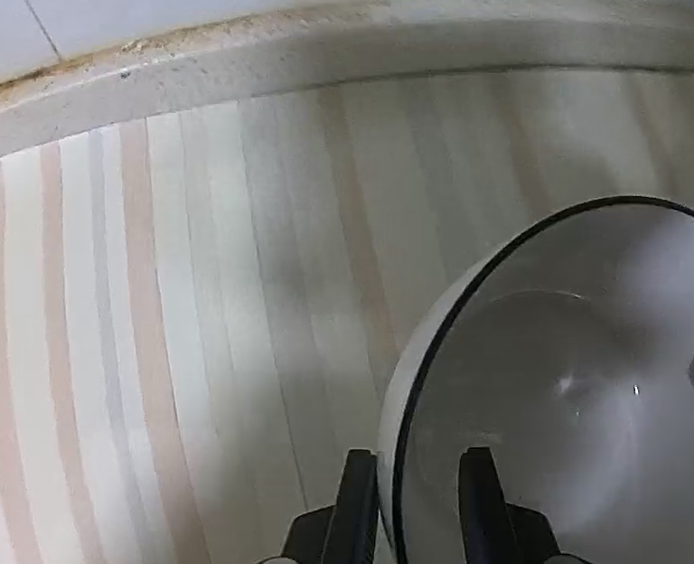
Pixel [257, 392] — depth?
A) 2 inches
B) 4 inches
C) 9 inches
C)

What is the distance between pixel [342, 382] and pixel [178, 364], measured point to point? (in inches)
3 inches

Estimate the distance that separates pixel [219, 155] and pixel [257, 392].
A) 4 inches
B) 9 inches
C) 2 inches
A)

